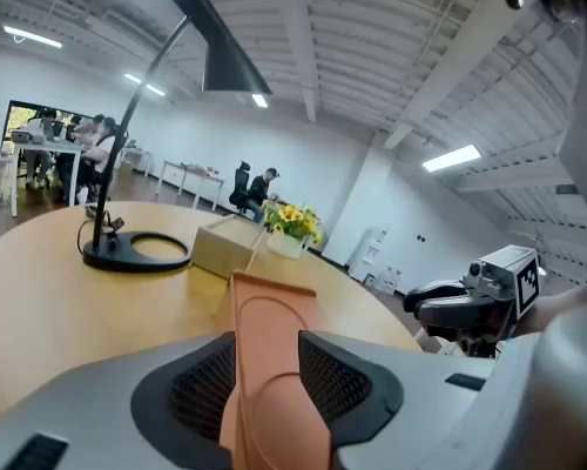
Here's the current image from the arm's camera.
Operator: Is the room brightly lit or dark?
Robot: The room is brightly lit, with lights on along the ceiling.
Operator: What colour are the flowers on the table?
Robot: Mostly yellow
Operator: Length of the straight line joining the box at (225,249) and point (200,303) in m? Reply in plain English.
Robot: Close to 0.10 metres.
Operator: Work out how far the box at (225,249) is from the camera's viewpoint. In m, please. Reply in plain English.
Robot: 0.29 metres from the camera.
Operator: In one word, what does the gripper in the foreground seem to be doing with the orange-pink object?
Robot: Grasping
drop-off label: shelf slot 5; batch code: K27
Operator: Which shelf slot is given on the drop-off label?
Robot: Shelf slot 5
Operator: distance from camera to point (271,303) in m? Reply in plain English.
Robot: Roughly 0.20 metres.
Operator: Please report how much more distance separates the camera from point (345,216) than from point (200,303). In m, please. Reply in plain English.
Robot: It's 3.65 metres farther away.
